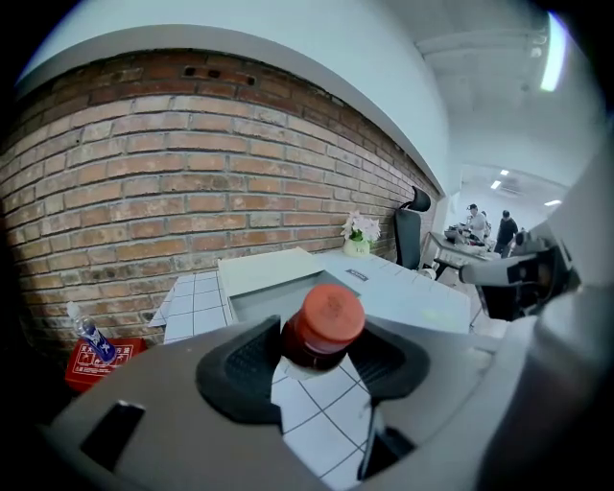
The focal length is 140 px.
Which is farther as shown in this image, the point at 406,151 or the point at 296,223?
the point at 406,151

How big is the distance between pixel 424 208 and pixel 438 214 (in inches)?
71.74

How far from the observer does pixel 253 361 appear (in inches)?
2.20

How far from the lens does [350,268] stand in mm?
536

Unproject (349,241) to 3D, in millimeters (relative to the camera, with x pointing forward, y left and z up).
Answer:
(648, -190, 18)

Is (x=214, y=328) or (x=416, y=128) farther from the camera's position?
(x=416, y=128)

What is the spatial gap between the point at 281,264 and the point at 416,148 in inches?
43.66

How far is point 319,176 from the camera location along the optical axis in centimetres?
55.3

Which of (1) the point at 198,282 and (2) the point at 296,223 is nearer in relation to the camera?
(1) the point at 198,282

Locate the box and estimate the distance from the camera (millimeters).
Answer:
(278, 283), 293 millimeters

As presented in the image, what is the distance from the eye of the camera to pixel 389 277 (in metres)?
0.49

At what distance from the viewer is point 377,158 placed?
28.69 inches

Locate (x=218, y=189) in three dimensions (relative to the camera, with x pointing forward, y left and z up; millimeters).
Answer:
(368, 262, 163)

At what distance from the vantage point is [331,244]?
0.71 metres

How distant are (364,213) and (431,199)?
180.1 centimetres

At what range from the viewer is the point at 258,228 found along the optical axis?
1.561 feet

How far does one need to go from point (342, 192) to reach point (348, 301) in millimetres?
662

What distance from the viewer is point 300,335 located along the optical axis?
2.46 inches

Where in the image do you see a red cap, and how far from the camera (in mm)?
(323, 325), 55 mm
